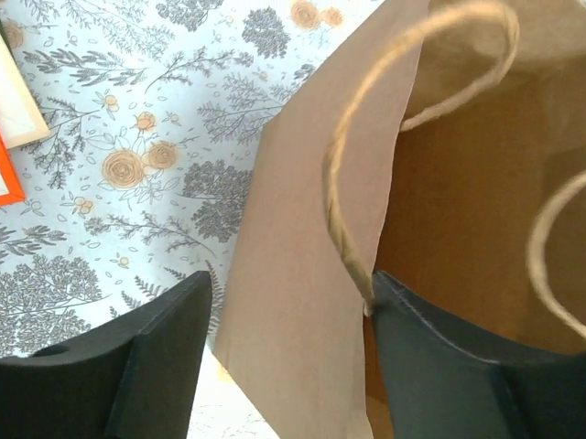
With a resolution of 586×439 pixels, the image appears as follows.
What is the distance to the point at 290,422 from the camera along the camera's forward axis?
202 mm

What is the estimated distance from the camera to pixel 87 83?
0.395 metres

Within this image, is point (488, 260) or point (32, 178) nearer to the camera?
point (488, 260)

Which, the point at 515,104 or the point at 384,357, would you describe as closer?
the point at 384,357

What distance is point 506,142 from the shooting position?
0.273m

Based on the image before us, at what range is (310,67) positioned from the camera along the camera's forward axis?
48.6 centimetres

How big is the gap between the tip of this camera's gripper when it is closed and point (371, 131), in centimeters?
7.0

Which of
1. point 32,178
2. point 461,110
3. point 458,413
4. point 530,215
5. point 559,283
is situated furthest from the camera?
point 32,178

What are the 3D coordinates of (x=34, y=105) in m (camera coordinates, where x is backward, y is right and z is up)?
(-0.362, -0.238, 0.105)

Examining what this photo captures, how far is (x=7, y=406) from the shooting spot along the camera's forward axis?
5.0 centimetres

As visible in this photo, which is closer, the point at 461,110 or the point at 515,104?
the point at 515,104

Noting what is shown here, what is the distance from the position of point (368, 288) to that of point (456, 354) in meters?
0.073

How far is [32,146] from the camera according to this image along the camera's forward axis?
0.374 m

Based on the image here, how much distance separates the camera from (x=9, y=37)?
1.226ft

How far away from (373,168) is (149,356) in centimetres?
10.9

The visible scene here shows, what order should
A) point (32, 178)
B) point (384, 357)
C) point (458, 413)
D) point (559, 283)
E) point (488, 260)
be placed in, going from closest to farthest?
1. point (458, 413)
2. point (384, 357)
3. point (559, 283)
4. point (488, 260)
5. point (32, 178)

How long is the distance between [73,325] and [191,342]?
315 millimetres

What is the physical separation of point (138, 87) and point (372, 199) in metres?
0.347

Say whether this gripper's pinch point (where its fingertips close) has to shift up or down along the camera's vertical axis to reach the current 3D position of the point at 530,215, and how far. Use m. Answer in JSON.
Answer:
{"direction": "up", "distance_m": 0.023}

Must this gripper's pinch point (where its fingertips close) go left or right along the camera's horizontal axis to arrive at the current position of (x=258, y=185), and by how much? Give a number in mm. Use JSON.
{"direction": "left", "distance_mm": 33}

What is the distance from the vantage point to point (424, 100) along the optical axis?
1.025 feet

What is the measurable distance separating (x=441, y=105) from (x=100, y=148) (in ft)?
1.055

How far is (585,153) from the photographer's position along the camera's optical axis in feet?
0.740

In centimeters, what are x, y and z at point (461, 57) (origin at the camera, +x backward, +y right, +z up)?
(-25.7, 11.1, 10.7)

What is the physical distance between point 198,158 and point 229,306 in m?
0.163

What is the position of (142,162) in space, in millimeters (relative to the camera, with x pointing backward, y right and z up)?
(-409, -156, 59)

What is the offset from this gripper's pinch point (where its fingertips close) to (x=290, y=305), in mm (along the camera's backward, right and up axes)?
(-76, -1, -29)
